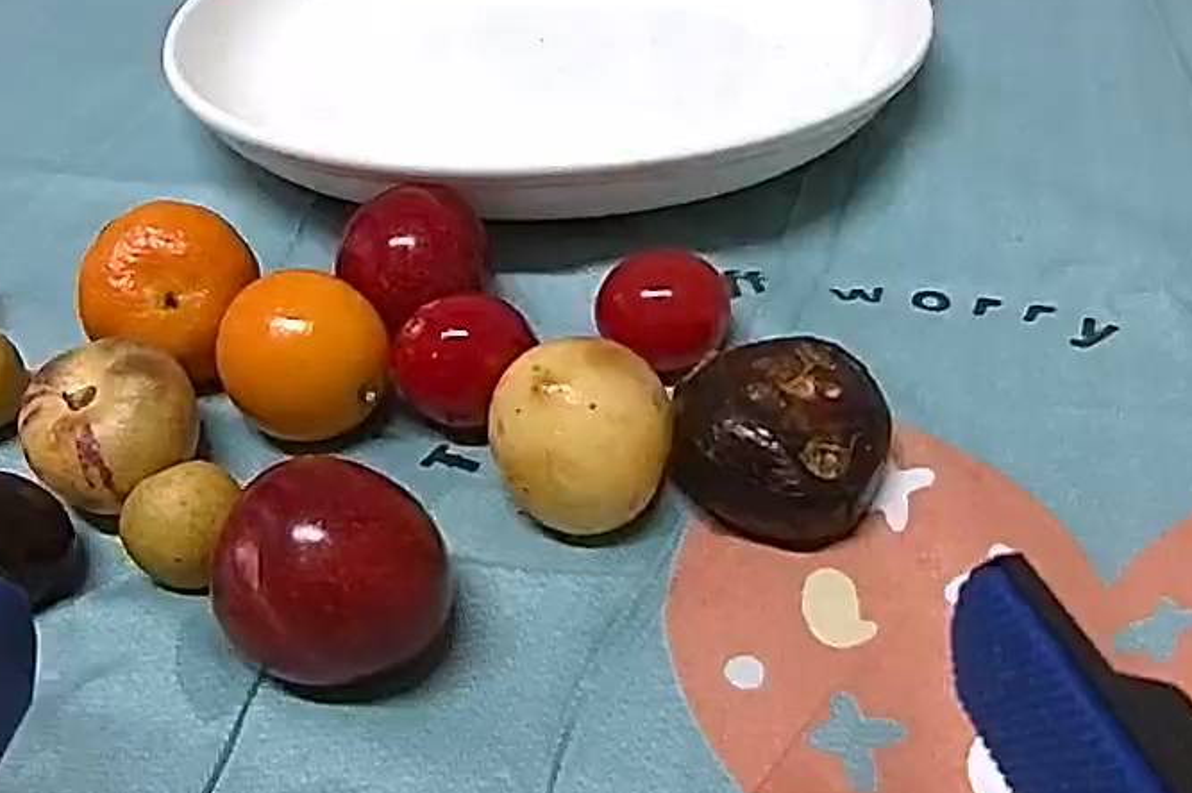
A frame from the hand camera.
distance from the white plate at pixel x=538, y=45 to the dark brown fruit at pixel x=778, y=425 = 22.3 cm.
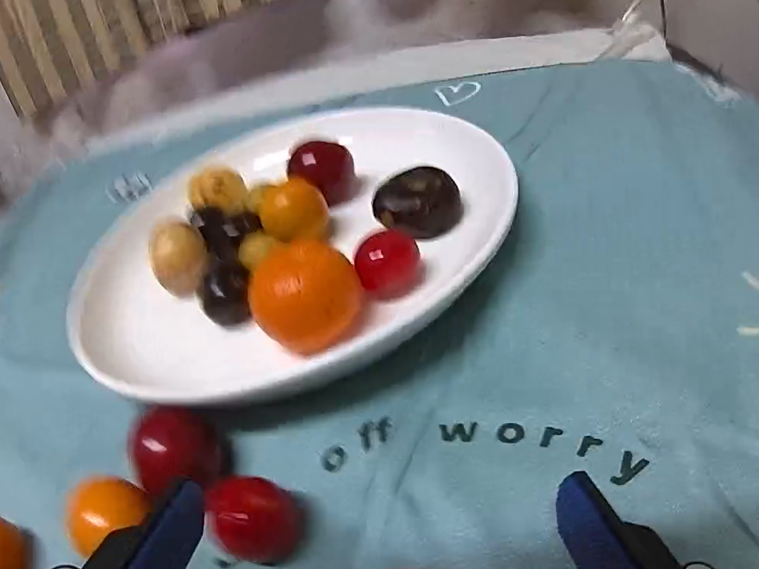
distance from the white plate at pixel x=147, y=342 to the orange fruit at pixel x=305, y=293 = 11.4 cm.
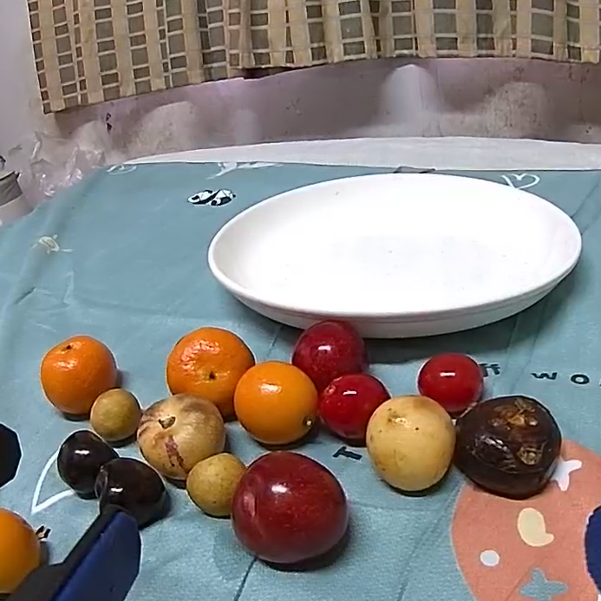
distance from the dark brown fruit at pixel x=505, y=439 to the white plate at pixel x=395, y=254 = 22.0 cm.
